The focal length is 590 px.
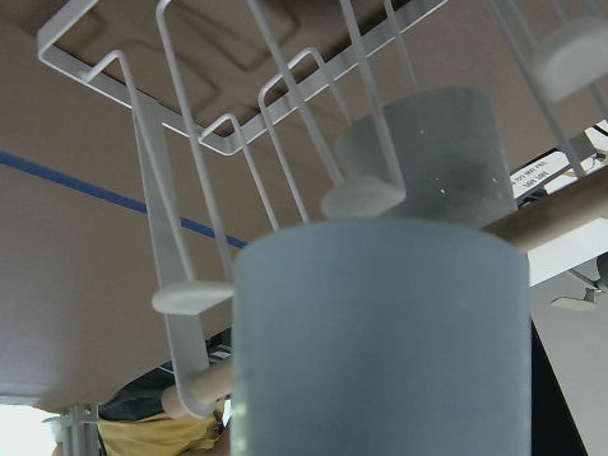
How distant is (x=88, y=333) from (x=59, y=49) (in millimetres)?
359

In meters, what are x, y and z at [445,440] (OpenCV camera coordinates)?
(0.025, 0.038, 0.105)

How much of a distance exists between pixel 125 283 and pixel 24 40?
270mm

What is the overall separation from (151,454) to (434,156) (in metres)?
1.629

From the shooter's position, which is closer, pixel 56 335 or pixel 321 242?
pixel 321 242

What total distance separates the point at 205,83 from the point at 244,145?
0.135 ft

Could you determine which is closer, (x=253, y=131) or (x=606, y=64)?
(x=606, y=64)

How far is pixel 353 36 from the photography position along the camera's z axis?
203 millimetres

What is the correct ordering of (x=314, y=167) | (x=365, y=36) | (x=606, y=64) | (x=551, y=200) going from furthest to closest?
(x=314, y=167), (x=365, y=36), (x=551, y=200), (x=606, y=64)

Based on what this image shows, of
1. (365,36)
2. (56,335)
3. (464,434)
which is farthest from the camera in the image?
(56,335)

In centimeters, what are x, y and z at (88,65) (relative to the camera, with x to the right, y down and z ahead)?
(-10.9, -8.3, 30.0)

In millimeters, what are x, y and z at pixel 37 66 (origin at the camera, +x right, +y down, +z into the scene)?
(-133, -80, 295)

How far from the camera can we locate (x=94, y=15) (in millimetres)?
277

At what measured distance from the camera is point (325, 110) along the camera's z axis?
0.377 m

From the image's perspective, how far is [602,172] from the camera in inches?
6.73

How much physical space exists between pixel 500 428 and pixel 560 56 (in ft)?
0.266

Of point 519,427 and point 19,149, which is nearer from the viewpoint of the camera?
point 519,427

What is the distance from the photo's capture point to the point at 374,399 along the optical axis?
10.5cm

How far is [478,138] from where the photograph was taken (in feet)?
0.782

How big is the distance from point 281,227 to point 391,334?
0.386 metres

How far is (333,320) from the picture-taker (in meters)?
0.108

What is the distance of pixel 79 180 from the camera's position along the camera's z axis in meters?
0.377

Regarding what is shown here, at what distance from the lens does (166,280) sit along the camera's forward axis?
0.879ft
